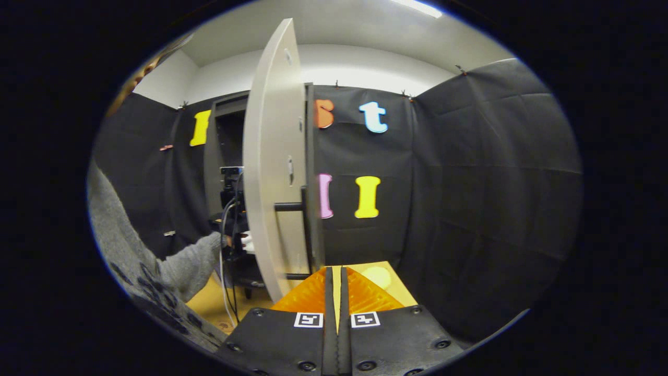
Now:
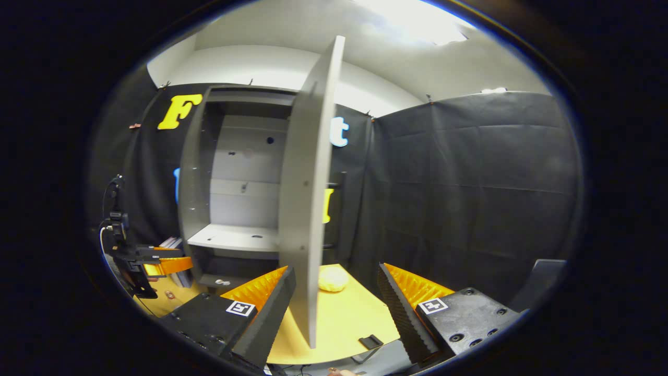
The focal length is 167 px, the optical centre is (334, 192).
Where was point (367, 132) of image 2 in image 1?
[408, 114]
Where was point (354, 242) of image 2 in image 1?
[409, 236]
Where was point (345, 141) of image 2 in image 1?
[385, 126]
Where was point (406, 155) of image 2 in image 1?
[454, 134]
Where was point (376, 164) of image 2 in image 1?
[424, 147]
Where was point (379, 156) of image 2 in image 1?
[425, 138]
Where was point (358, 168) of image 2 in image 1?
[404, 154]
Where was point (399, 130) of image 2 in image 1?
[440, 106]
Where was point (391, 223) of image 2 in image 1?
[445, 215]
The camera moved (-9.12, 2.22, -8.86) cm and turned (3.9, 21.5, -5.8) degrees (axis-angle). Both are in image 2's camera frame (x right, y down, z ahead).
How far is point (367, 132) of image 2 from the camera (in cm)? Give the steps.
Match in image 1: (408, 114)
Lens distortion: too large to triangulate
Depth ≈ 127.9 cm
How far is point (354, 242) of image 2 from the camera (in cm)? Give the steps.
Match in image 1: (409, 236)
Lens distortion: too large to triangulate
Depth ≈ 127.4 cm
